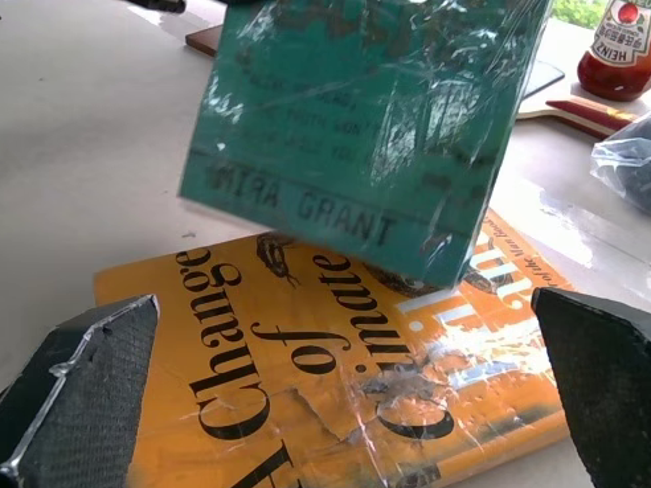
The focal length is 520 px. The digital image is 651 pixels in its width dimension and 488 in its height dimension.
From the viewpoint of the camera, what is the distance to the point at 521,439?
20.2 cm

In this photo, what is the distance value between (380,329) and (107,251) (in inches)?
6.58

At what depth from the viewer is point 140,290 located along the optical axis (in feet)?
0.777

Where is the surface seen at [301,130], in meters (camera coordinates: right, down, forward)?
(-0.011, -0.052, 0.240)

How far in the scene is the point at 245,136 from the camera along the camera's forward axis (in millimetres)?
244

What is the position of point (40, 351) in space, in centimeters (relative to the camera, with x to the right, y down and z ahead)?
(-4.0, 1.5, 7.0)

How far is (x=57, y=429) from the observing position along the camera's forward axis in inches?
2.41

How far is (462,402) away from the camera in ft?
0.683

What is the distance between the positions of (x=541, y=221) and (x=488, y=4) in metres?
0.167

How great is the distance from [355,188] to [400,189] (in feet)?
0.065

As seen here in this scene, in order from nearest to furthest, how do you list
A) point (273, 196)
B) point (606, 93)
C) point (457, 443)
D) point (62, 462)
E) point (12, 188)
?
point (62, 462)
point (457, 443)
point (273, 196)
point (12, 188)
point (606, 93)

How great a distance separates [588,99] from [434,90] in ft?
0.945

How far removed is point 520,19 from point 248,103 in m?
0.122

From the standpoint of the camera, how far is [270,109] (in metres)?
0.242

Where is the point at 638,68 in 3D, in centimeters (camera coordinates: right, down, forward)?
(26.4, -14.9, 45.6)

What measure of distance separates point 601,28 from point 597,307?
466 mm

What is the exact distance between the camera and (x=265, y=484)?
176 millimetres

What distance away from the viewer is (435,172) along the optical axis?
0.747ft

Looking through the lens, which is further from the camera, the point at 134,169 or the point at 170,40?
the point at 170,40

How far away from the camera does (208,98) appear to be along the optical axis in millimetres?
247

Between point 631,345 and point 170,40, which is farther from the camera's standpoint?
point 170,40

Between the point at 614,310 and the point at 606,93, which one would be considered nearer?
the point at 614,310

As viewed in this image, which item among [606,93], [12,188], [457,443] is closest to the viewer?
[457,443]
